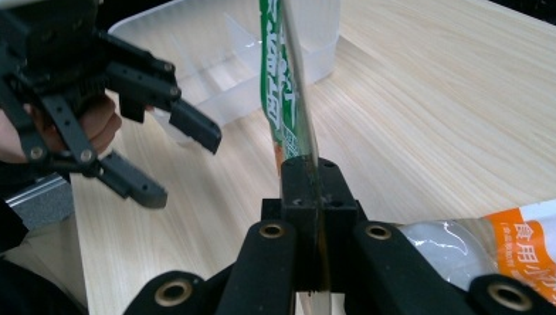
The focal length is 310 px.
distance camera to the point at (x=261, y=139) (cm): 33.7
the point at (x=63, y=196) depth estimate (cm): 112.2
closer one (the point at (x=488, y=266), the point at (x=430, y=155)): point at (x=488, y=266)
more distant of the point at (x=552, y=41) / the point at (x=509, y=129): point at (x=552, y=41)
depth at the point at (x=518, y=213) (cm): 22.7
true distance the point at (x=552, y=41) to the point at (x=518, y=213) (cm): 28.0
